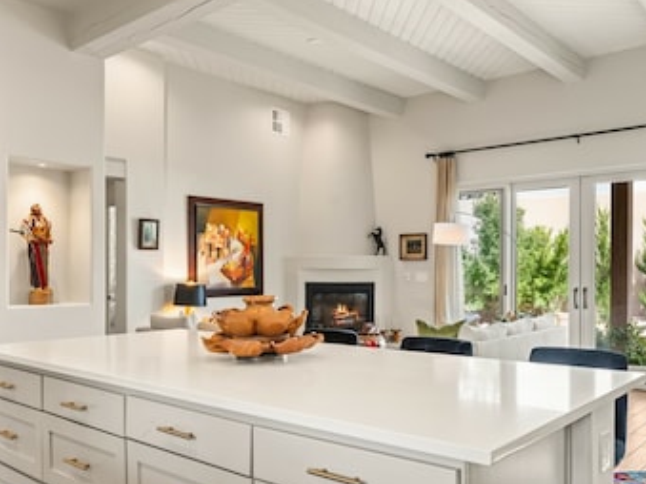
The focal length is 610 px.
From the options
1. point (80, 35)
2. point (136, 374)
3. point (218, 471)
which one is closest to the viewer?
point (218, 471)

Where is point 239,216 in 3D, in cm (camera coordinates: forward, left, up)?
(741, 101, 30)

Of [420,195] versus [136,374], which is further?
[420,195]

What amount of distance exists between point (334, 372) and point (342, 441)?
1.91 feet

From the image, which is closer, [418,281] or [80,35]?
[80,35]

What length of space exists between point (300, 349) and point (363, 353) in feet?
1.02

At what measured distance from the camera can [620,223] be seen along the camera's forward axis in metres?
6.39

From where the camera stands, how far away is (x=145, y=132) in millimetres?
6488

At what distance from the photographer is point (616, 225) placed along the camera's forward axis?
6.41m

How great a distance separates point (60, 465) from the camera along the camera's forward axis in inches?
85.0

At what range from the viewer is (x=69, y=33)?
461cm

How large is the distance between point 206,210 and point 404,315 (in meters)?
2.84

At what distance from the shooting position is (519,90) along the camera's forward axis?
6.98 meters

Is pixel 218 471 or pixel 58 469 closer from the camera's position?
pixel 218 471

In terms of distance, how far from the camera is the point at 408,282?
7.83 metres

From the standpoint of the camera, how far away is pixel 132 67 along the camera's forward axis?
251 inches

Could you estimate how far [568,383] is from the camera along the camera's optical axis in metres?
1.65

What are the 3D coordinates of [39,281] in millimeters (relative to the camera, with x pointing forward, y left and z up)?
(4572, 2111, -299)

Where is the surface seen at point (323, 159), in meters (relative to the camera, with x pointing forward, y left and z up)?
(8.11, 0.00, 1.08)

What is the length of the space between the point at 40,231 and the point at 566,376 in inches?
157

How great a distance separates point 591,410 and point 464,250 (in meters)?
6.22

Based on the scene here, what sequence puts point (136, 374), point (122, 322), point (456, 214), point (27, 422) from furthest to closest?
point (456, 214) → point (122, 322) → point (27, 422) → point (136, 374)

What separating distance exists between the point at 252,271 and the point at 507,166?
326 centimetres
